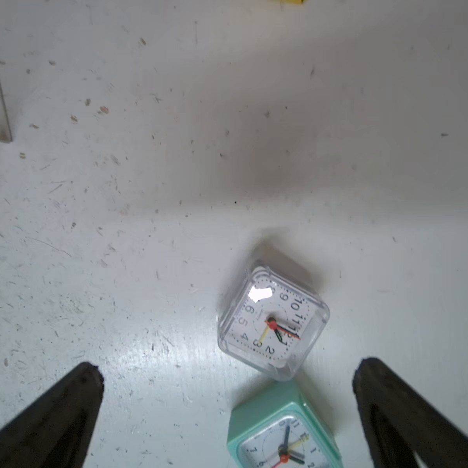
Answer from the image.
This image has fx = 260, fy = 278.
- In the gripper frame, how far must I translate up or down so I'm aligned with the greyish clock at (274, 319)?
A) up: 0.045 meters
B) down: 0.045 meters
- B
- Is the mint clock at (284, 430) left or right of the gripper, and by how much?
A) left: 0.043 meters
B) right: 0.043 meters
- B
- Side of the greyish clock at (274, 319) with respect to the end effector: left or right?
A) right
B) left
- A
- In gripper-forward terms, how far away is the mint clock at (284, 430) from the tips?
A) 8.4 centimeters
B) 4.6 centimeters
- B
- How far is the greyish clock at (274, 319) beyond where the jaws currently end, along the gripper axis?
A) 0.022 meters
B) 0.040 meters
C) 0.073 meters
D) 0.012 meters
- C
